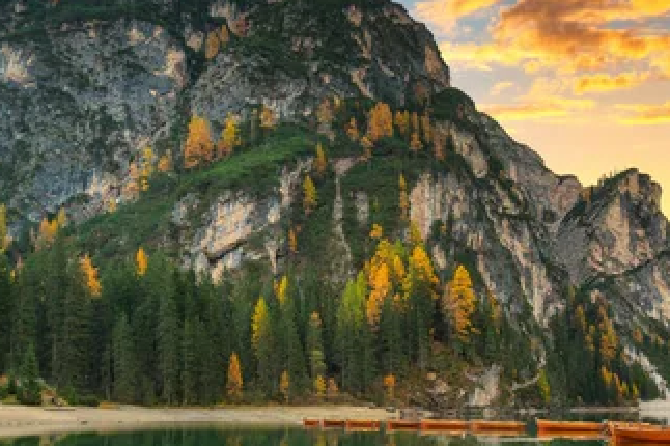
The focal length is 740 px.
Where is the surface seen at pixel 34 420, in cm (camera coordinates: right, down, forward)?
(-2781, 1822, 6595)

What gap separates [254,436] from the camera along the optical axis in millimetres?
67656

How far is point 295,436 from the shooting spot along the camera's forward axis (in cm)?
6972

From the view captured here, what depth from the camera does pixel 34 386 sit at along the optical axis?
7708 cm

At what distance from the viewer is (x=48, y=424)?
218 ft

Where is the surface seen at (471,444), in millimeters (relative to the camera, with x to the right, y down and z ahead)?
(11570, 18939, 62698)

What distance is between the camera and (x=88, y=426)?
230ft

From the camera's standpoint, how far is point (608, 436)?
220 feet

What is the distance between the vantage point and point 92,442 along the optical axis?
53.4 metres

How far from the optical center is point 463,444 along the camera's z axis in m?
62.6

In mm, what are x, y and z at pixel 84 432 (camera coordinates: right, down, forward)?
(-22408, 18706, 63856)

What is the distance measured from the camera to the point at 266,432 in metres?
74.9
